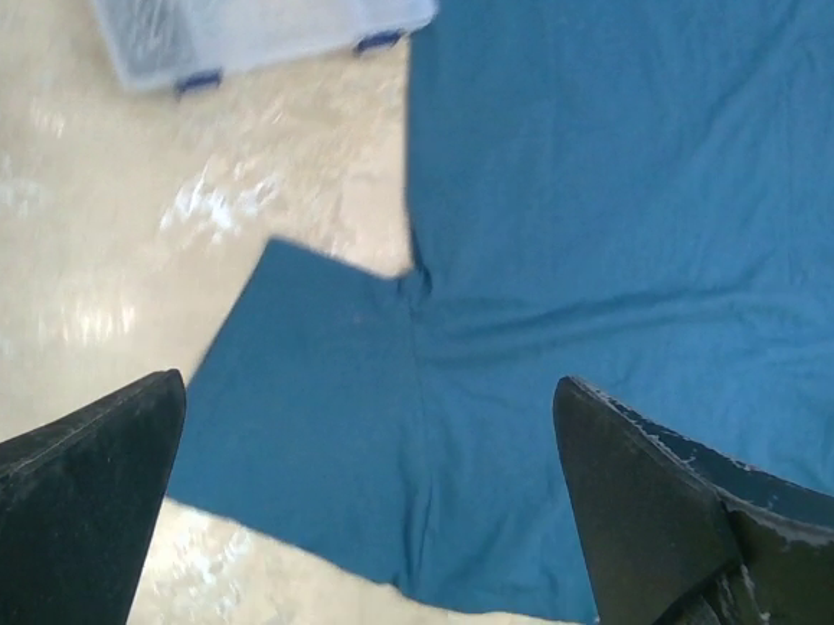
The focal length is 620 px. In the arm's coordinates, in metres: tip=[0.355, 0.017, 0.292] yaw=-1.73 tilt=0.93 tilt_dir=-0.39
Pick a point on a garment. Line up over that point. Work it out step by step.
Garment: at (647, 210)
Where the gripper would land: (264, 341)
Error right in the picture ≈ 0.304 m
Error up in the picture ≈ 0.105 m
Picture right, in the arm's axes = (cos(yaw), sin(yaw)) = (cos(-1.73), sin(-1.73)) = (-0.159, -0.987)
Picture up, in the arm's axes = (-sin(yaw), cos(yaw)) = (0.987, -0.159)
Move = error right · picture right + error up · picture up = 0.304 · (-0.159, -0.987) + 0.105 · (0.987, -0.159) = (0.055, -0.317) m
Target = tip + move = (0.355, 0.017) + (0.055, -0.317) = (0.410, -0.300) m
Length of the move = √(0.055² + (-0.317)²) = 0.322 m
Already lined up (within 0.02 m)? 0.322 ≥ 0.02, so no
